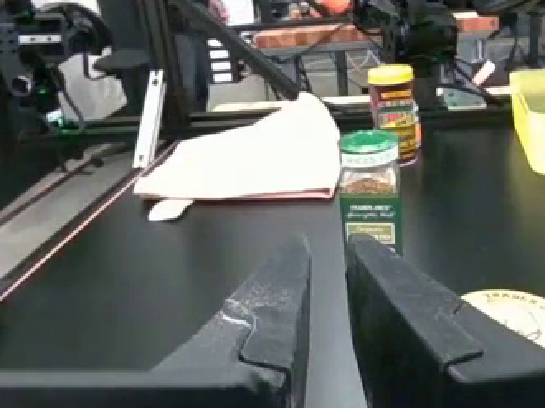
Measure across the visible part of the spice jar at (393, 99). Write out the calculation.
True size: about 11.3 cm
Edge pixels: (388, 64), (403, 164)
Size in the image = sqrt((403 - 388)^2 + (164 - 64)^2) = 101 px
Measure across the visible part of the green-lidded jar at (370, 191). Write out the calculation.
True size: about 4.2 cm
Edge pixels: (339, 193), (398, 191)
Size in the image = sqrt((398 - 339)^2 + (193 - 191)^2) = 59 px
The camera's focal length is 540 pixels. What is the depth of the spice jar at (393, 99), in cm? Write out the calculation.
Depth = focal length * true size / size in the image = 540 * 11.3 / 101 = 60.4 cm
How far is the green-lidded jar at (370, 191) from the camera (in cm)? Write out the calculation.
Depth = focal length * true size / size in the image = 540 * 4.2 / 59 = 38.4 cm
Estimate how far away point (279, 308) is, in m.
0.074
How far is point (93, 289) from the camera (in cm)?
44.7
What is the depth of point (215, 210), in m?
0.566
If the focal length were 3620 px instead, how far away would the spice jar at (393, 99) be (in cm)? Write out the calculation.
Depth = focal length * true size / size in the image = 3620 * 11.3 / 101 = 405.0 cm
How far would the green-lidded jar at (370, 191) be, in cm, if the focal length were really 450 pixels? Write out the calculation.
Depth = focal length * true size / size in the image = 450 * 4.2 / 59 = 32.0 cm
